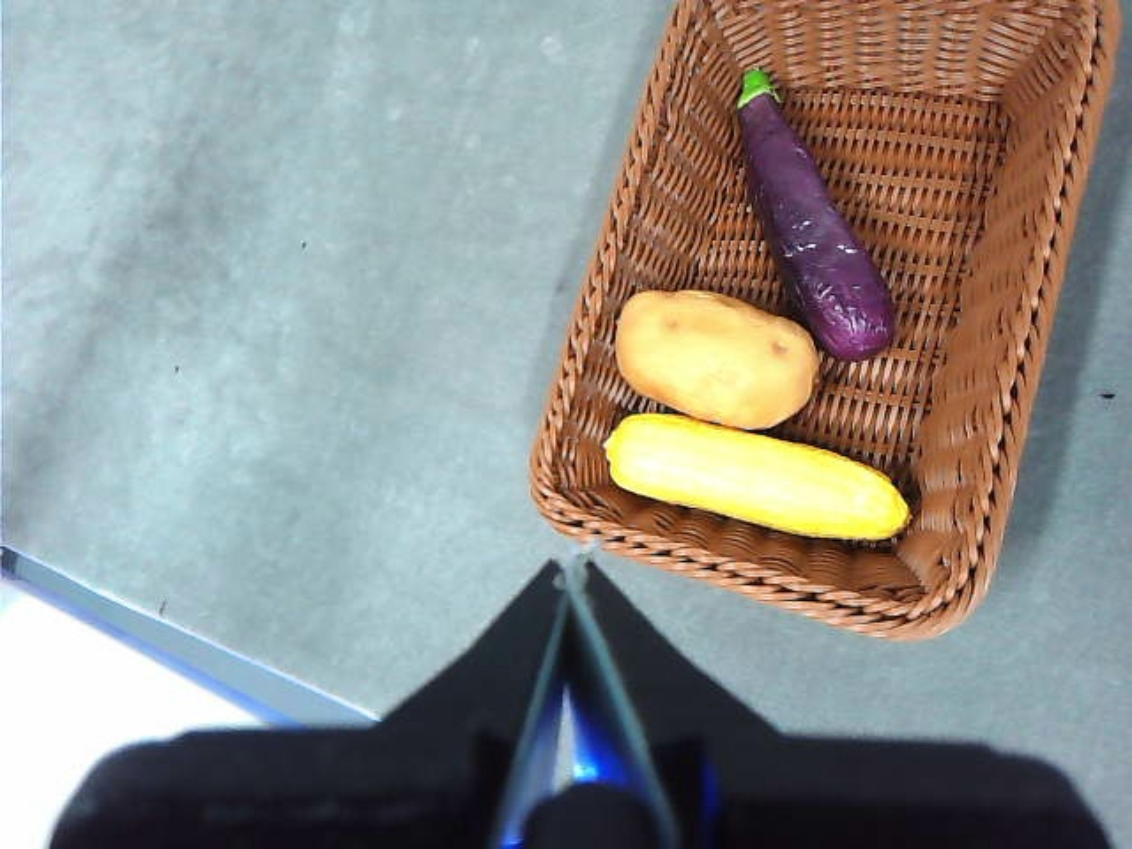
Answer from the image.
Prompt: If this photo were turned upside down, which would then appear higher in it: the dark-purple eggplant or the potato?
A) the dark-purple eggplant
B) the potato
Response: B

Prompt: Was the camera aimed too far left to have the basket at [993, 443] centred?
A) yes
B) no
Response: A

